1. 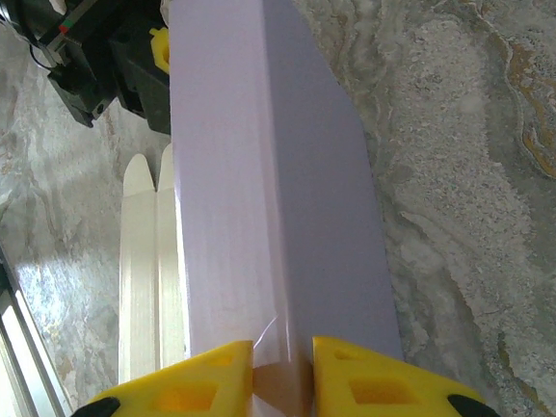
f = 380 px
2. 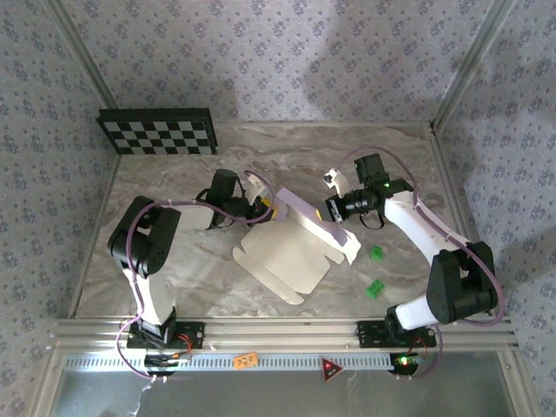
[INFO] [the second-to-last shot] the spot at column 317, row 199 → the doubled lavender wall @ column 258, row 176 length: 1.2 inches
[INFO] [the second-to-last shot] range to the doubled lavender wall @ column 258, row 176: 4.1 inches
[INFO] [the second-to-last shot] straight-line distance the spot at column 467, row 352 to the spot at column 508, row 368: 0.8 inches
